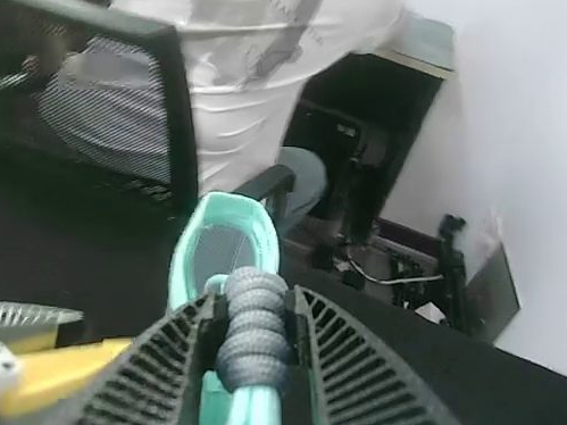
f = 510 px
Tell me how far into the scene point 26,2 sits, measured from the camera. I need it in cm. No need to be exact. Maybe 48 centimeters.
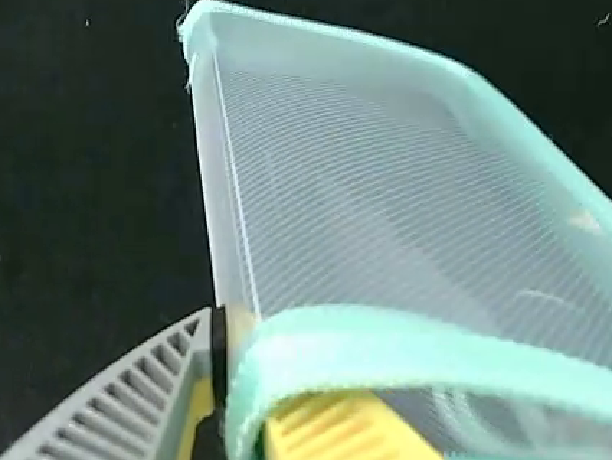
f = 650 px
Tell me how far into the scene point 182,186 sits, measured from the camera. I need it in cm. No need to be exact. Maybe 29 centimeters.
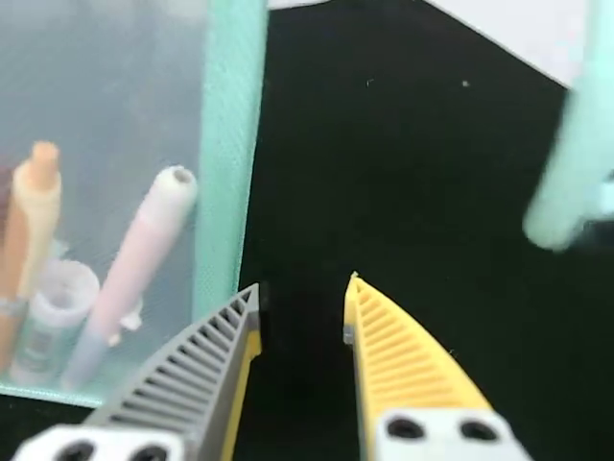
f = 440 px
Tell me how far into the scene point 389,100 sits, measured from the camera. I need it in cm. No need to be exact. Maybe 38 centimeters.
